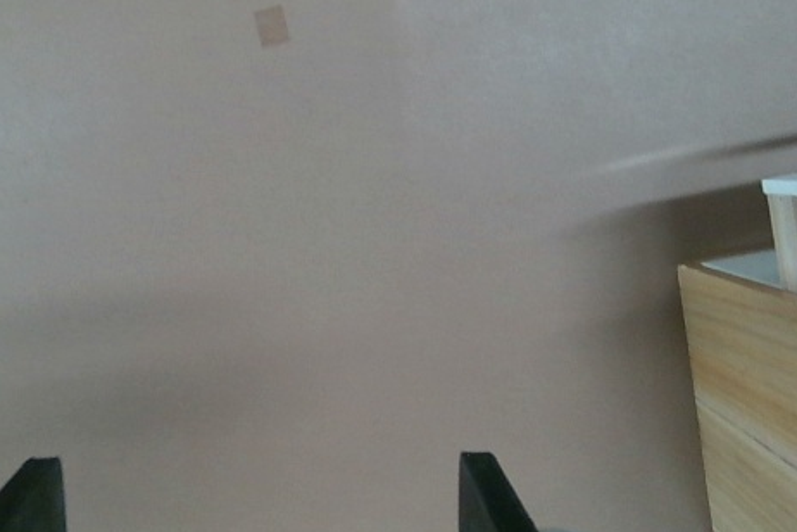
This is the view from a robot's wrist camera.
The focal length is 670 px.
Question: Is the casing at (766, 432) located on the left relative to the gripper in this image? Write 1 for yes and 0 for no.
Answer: 0

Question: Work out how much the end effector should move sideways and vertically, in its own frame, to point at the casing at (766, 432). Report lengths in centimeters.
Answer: Move the gripper 32.4 centimeters to the right and 11.2 centimeters down.

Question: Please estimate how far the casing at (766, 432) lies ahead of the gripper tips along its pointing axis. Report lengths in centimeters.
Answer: The casing at (766, 432): 28.1 centimeters.

